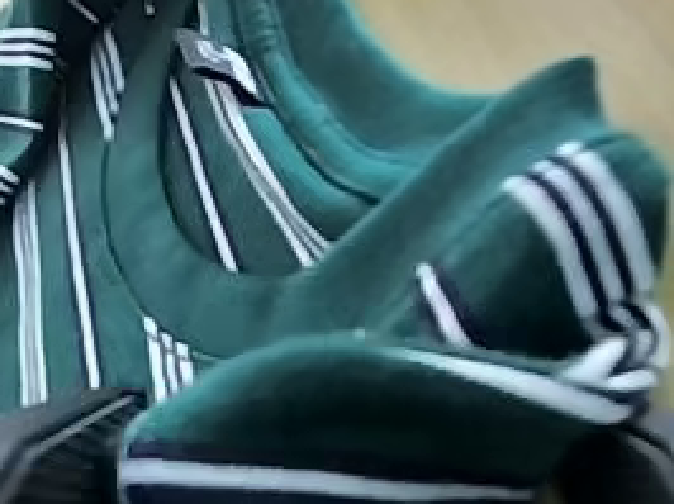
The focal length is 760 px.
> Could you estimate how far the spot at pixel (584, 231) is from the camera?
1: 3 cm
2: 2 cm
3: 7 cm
3
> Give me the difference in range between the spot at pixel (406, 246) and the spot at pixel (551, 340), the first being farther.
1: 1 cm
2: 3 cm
2
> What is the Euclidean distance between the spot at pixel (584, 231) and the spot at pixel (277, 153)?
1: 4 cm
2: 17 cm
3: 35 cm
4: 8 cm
4
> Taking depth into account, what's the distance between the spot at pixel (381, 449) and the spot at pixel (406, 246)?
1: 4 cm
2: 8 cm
1
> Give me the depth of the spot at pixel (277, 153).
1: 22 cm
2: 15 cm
2
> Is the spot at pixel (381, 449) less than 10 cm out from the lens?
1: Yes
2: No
1
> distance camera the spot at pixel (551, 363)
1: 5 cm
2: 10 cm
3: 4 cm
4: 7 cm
4
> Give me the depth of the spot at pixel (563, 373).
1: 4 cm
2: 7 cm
2
